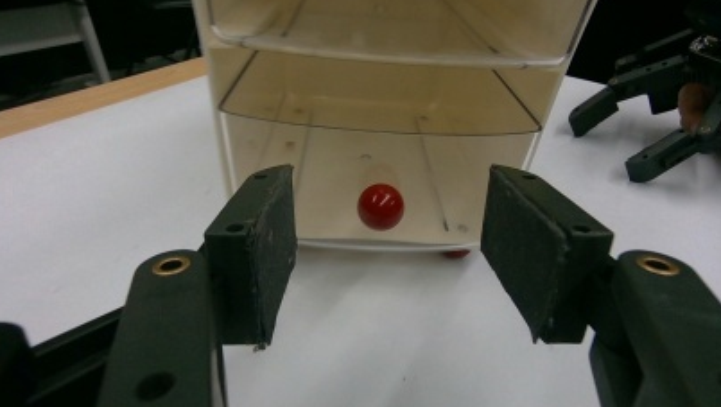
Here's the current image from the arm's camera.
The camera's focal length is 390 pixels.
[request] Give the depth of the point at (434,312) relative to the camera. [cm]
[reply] 17.5 centimeters
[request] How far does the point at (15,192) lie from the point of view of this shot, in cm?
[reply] 22.2 centimeters
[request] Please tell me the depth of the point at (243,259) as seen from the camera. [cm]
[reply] 7.6 centimeters
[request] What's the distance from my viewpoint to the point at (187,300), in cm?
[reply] 6.4 centimeters
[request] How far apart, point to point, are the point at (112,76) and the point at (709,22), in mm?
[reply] 2224 millimeters
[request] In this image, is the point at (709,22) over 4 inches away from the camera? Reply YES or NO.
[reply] YES
